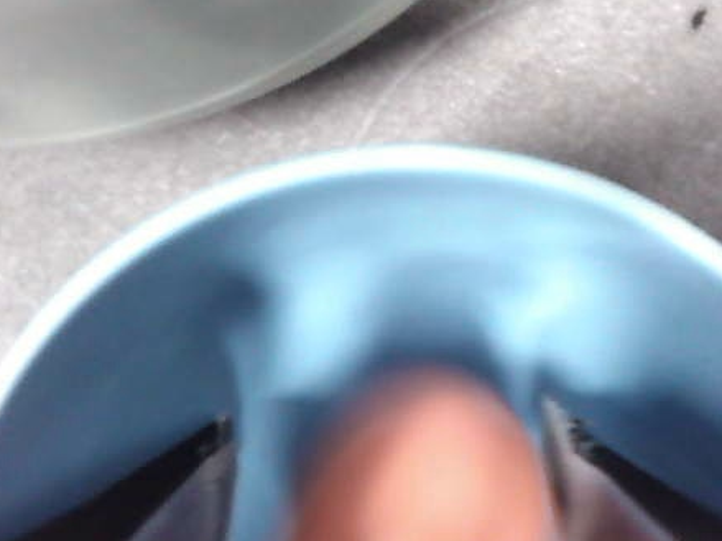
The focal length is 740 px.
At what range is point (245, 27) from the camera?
0.351 feet

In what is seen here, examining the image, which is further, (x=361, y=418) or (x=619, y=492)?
(x=361, y=418)

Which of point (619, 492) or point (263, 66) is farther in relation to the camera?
point (263, 66)

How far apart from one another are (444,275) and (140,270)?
0.051 metres

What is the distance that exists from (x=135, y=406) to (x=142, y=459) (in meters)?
0.011

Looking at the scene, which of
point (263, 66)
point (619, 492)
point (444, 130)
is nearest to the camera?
point (619, 492)

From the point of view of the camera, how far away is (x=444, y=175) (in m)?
0.098

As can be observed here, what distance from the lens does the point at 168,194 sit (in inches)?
6.53

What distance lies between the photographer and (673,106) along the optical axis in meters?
0.144

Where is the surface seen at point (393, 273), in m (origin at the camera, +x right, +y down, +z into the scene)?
(0.006, 0.001, 0.131)

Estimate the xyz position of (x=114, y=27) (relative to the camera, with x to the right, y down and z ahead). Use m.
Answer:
(-0.031, -0.031, 0.097)

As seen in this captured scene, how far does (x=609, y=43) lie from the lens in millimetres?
147

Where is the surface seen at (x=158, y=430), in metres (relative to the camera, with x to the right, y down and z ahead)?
(-0.035, 0.028, 0.131)

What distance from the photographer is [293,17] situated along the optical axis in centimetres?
11.0

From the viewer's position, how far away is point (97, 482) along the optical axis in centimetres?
12.6

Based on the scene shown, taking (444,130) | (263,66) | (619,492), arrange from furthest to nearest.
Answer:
(444,130)
(263,66)
(619,492)

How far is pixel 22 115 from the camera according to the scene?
0.118 meters

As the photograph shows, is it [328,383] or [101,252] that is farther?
[101,252]

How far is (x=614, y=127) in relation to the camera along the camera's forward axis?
0.480 ft

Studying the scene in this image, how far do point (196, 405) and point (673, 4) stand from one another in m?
0.119

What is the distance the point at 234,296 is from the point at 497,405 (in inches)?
1.89

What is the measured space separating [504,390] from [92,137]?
0.086 m
